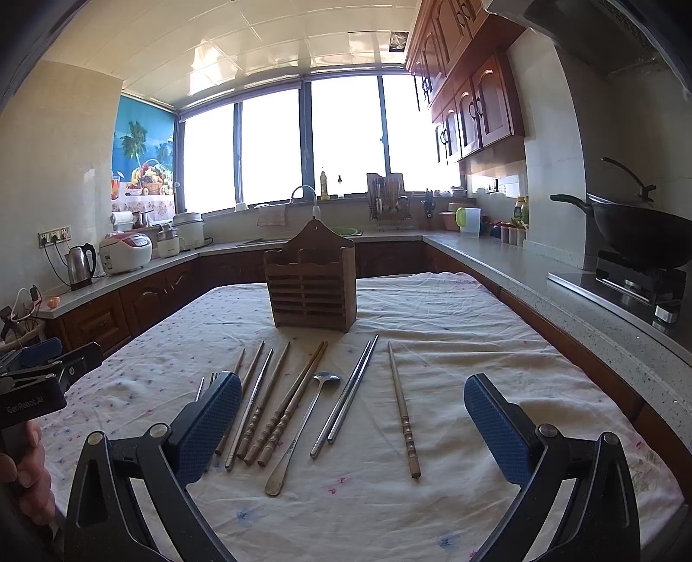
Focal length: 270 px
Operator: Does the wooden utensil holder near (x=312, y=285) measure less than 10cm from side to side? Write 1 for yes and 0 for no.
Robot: 0
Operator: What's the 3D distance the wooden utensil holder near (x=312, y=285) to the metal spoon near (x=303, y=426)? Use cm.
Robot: approximately 24.7cm
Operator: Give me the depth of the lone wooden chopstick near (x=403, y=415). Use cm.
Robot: approximately 23.9cm
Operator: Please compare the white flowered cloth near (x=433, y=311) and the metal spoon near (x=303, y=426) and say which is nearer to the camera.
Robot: the metal spoon
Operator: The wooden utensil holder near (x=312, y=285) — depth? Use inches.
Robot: approximately 17.1in
